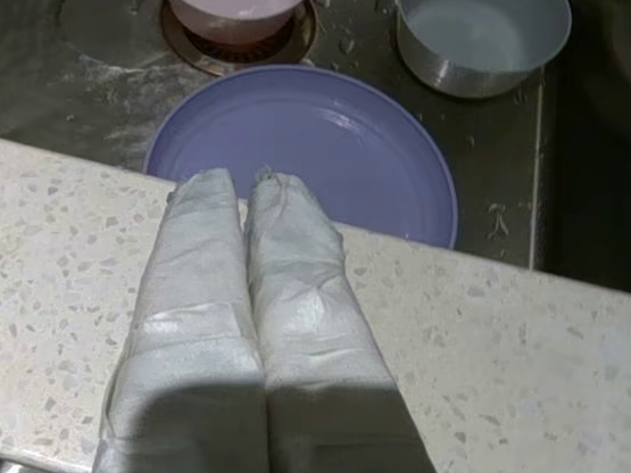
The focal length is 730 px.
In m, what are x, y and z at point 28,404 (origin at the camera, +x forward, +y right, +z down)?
(0.191, -0.079, 0.047)

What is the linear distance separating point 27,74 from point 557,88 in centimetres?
39.9

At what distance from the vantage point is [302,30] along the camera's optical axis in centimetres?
58.6

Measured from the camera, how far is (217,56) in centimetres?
56.2

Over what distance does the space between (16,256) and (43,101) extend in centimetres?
33.7

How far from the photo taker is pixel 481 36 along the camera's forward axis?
23.43 inches

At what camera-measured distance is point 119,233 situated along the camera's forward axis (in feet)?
0.725

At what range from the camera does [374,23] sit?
60.3 centimetres

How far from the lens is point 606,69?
1.732 ft

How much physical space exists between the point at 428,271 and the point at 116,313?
97 millimetres

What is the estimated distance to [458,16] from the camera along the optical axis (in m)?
0.600

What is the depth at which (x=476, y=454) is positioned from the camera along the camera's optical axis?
21.3 centimetres

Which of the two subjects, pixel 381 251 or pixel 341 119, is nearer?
pixel 381 251

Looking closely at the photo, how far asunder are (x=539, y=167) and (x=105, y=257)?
1.378 feet

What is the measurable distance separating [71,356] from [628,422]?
16.0cm

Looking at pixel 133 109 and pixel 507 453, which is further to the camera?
pixel 133 109

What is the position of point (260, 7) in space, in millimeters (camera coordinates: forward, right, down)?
(572, -44, -178)

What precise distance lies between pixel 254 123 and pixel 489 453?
0.341m

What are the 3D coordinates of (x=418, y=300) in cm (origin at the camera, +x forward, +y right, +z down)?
(23.3, 3.0, 2.0)

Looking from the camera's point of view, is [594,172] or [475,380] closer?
[475,380]

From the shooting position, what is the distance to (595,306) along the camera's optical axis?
0.243 meters
